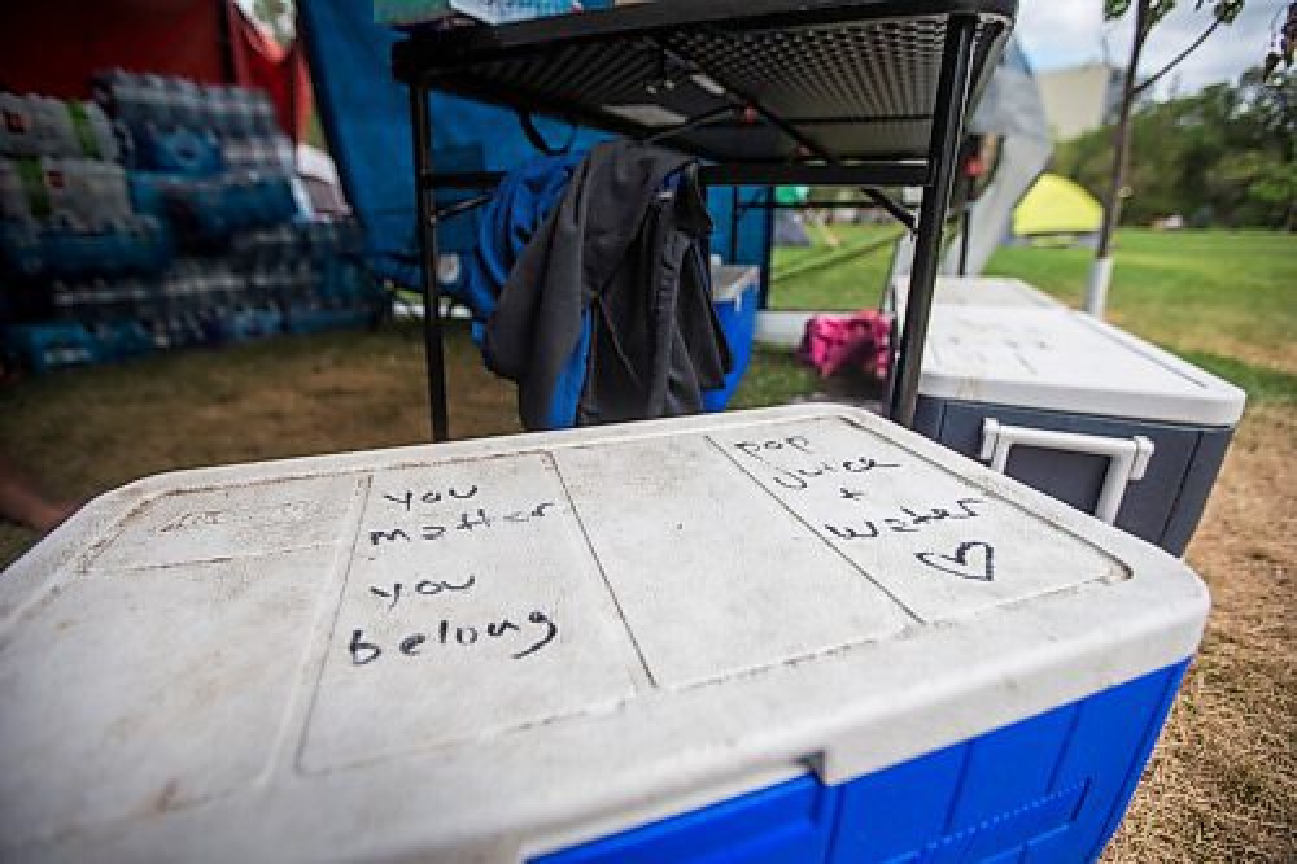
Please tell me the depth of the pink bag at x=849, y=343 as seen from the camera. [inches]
The camera is separated from the pink bag at x=849, y=343 by 95.5 in.
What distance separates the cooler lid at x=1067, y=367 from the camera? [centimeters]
Relative to the camera, the cooler lid at x=1067, y=367 sits at a depth of 101.7 cm.
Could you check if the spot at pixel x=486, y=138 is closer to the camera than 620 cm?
yes
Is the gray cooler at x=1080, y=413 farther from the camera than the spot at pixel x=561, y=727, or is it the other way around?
Comparing how far the gray cooler at x=1080, y=413 and the spot at pixel x=561, y=727 are from the camera, the farther is the gray cooler at x=1080, y=413.
